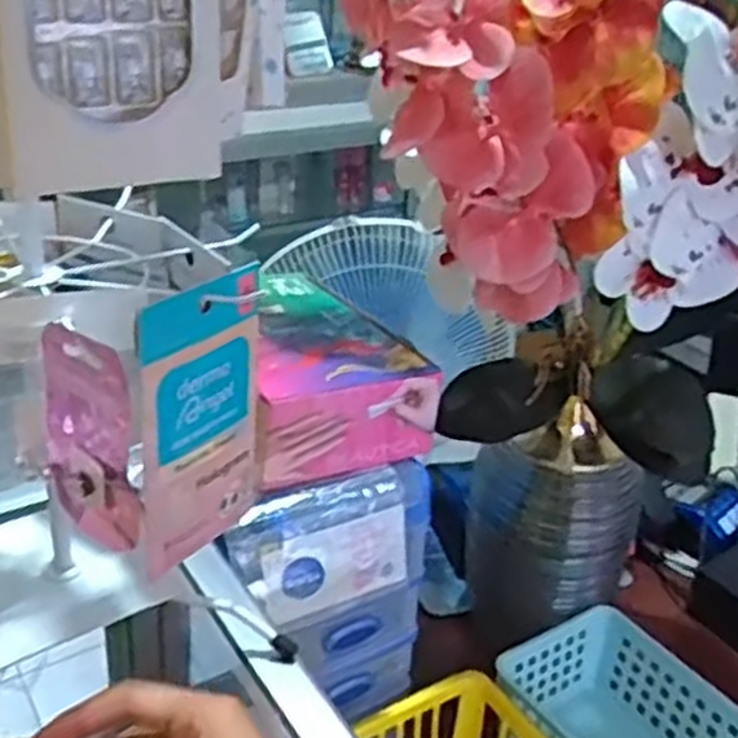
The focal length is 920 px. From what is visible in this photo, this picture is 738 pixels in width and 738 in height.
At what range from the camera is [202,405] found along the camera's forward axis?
431 mm

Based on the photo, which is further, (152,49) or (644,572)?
(644,572)

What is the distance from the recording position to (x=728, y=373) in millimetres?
1163

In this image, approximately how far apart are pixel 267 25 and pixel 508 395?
396mm

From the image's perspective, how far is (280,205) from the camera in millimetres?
2098

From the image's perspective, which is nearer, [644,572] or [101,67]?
[101,67]

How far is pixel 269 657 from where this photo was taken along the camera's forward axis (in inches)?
20.30

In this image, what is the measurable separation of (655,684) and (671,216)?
39.5 cm

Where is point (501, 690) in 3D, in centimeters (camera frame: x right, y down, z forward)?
(10.1, 24.7, 73.0)

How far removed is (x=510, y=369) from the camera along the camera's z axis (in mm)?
736

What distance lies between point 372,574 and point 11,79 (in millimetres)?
449

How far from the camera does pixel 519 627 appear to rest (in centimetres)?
84.4

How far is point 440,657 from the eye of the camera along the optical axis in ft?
3.00

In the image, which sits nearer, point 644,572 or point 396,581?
point 396,581

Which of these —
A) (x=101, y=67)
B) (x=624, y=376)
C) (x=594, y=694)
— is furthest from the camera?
(x=594, y=694)

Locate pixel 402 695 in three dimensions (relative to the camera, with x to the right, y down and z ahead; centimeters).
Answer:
(2.5, 25.6, 73.9)

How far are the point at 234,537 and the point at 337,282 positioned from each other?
731 mm

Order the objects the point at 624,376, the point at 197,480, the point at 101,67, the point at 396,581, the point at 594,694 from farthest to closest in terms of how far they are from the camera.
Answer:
the point at 594,694 > the point at 624,376 > the point at 396,581 > the point at 197,480 > the point at 101,67

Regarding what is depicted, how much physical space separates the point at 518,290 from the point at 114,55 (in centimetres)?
40.5

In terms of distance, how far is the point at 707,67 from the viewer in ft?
1.72

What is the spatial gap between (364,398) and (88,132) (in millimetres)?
356

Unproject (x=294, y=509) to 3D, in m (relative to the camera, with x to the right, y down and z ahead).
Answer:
(-0.049, 0.092, 0.608)

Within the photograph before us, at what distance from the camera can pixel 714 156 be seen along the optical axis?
0.57m
